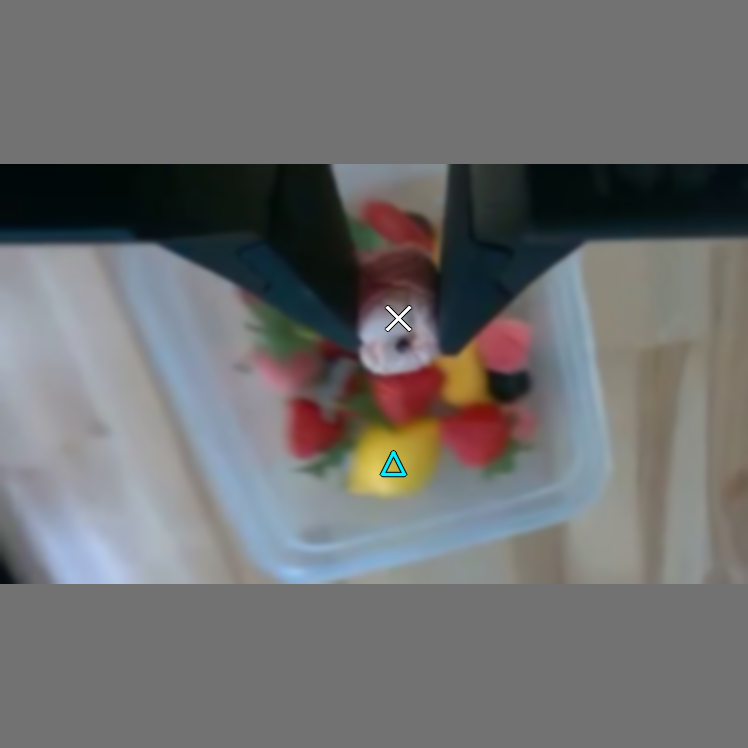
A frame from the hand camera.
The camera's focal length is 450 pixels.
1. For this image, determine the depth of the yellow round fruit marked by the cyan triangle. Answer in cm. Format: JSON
{"estimate_cm": 22.4}
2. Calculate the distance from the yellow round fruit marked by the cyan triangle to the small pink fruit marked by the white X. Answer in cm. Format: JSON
{"estimate_cm": 13.9}
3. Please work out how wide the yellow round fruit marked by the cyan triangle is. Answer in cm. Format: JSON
{"estimate_cm": 4.6}
